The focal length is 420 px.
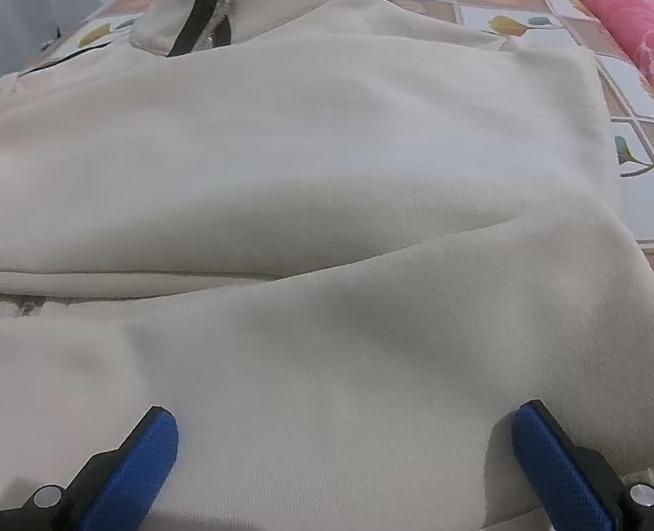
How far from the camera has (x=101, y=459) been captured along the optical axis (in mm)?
76

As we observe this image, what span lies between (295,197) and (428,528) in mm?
101

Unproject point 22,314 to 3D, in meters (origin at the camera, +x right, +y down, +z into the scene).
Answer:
(-0.130, 0.018, 0.141)

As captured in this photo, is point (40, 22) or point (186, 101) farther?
point (40, 22)

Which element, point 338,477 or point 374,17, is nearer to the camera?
point 338,477

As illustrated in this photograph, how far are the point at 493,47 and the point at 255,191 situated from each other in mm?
182

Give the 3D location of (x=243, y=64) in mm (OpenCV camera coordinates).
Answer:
(-46, -110, 204)

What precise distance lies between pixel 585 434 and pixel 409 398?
0.050 m

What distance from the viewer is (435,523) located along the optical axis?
8.8 cm

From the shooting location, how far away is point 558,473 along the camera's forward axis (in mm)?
73

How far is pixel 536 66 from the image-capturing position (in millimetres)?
193

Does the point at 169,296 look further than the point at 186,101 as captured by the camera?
No

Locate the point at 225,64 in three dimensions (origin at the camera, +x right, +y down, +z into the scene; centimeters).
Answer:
(-5.7, -11.3, 20.8)

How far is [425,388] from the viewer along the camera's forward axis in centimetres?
10.5

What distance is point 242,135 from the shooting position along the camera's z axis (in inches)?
6.52

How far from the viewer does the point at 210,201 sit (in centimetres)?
13.3

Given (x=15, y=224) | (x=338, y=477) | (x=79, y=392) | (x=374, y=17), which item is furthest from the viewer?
(x=374, y=17)

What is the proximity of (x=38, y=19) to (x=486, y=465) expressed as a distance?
1.983 m

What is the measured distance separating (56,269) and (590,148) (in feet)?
0.738

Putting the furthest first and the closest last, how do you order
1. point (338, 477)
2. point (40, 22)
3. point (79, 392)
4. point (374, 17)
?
point (40, 22) > point (374, 17) > point (79, 392) > point (338, 477)

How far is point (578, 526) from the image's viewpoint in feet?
0.199

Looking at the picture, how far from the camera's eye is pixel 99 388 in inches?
4.65

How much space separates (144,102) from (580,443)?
241mm
